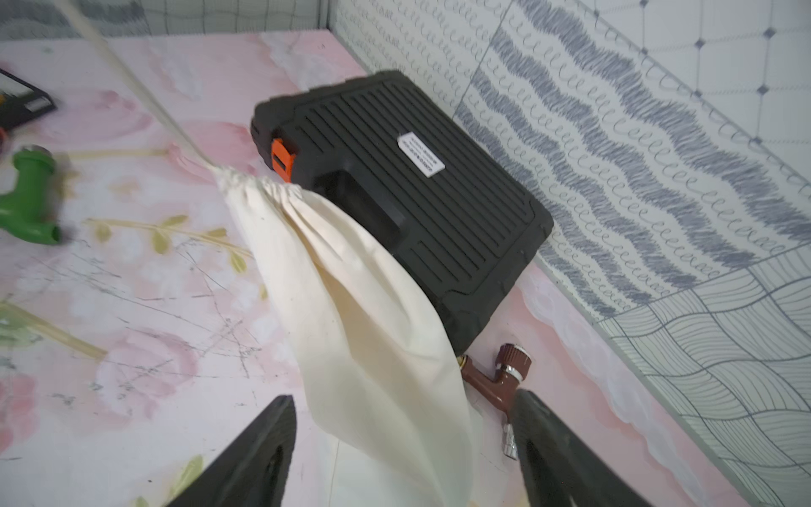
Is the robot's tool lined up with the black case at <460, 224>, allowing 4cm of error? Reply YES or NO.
NO.

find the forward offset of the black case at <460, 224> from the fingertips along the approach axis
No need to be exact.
27cm or so.

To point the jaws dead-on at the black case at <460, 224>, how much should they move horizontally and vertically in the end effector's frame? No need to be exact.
The gripper should go 7cm right and 5cm down.

